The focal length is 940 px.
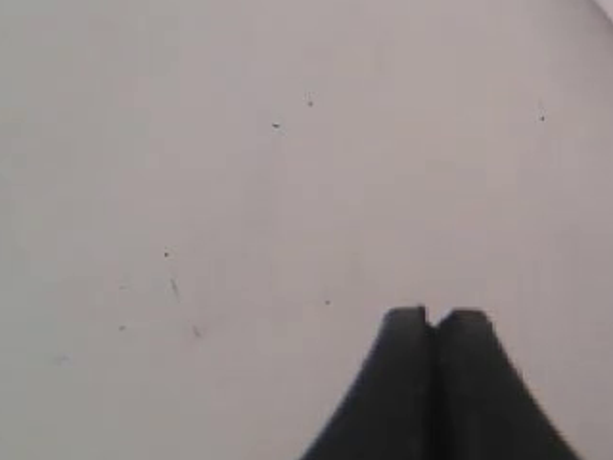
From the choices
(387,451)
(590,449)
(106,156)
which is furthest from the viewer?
(106,156)

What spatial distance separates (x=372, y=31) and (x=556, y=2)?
7.4cm

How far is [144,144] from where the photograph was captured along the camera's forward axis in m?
0.304

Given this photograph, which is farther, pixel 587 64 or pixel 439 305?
pixel 587 64

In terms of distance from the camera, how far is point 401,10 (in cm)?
34.7

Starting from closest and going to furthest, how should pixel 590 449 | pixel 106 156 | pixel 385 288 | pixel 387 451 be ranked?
pixel 387 451 < pixel 590 449 < pixel 385 288 < pixel 106 156

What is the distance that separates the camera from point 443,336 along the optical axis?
0.108 metres

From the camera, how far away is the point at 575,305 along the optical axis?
10.08 inches

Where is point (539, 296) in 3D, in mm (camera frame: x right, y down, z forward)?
(64, 19, 259)

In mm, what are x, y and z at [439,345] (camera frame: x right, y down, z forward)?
(15, 13, 104)

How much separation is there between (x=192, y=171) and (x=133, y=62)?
0.059 metres

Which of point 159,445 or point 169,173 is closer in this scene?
point 159,445

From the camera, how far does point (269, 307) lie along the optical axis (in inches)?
10.25

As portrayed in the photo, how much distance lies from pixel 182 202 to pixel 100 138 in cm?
4.0

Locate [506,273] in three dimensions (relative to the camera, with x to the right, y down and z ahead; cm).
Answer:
(5.6, 1.2, 26.5)

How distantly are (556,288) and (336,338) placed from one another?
6.3 centimetres

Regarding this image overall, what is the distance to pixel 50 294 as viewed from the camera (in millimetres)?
267

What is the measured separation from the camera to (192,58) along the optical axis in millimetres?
332

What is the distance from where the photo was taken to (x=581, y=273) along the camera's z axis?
0.263 metres

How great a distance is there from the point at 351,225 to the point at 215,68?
0.086 m

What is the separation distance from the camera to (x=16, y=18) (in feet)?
1.147

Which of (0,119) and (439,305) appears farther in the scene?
(0,119)

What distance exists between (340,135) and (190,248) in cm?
6.2
